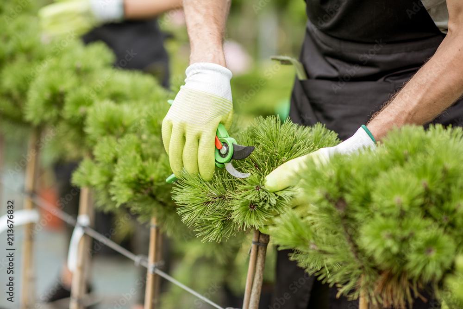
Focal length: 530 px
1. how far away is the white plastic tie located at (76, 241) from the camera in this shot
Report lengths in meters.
It's about 1.313 m away.
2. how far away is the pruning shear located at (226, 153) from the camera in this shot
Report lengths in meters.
It's about 0.824 m away.
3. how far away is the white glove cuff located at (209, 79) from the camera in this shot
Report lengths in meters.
It's about 0.864 m away.
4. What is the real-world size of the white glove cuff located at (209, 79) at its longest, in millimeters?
Estimated 81 mm.
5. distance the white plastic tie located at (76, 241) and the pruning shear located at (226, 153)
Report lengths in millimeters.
That's roughly 656 mm.
